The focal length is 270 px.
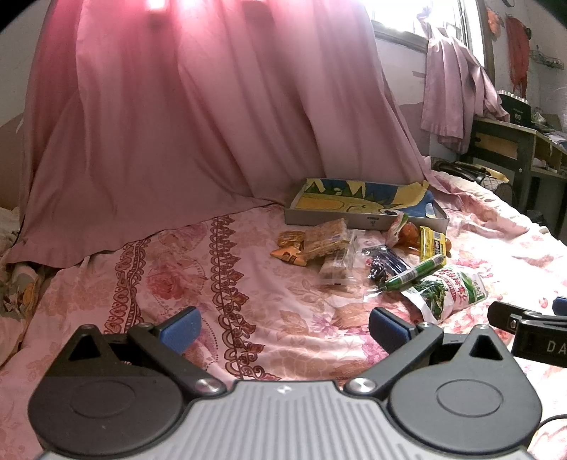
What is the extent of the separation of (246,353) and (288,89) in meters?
0.651

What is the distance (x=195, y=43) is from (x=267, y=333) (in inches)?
23.48

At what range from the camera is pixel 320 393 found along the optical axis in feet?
0.187

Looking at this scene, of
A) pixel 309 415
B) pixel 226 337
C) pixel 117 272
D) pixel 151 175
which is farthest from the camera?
pixel 151 175

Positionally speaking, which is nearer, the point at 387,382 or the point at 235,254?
the point at 387,382

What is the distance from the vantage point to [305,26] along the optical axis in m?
0.488

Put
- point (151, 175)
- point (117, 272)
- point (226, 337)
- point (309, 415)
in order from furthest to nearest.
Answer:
point (151, 175) > point (117, 272) > point (226, 337) > point (309, 415)

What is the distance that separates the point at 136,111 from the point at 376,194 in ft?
2.252

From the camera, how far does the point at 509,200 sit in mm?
637

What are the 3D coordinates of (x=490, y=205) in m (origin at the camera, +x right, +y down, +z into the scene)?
(0.523, -0.102, 0.515)

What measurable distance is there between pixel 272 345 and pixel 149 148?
1.842 feet

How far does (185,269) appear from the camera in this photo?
0.412 metres

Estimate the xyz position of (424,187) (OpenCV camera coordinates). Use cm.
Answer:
(39.6, -16.7, 66.4)

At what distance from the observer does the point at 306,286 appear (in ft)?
1.254

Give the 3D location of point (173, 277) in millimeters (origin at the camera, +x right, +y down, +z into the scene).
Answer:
(-179, 51, 389)

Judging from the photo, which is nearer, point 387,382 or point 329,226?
point 387,382

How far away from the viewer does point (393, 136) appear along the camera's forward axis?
64.1 cm

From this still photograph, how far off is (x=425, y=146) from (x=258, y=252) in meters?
0.859

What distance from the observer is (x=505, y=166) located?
722 mm

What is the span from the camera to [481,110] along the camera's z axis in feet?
2.371

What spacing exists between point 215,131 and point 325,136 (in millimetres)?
288

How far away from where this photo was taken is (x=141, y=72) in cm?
48.7

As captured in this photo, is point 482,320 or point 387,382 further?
point 482,320
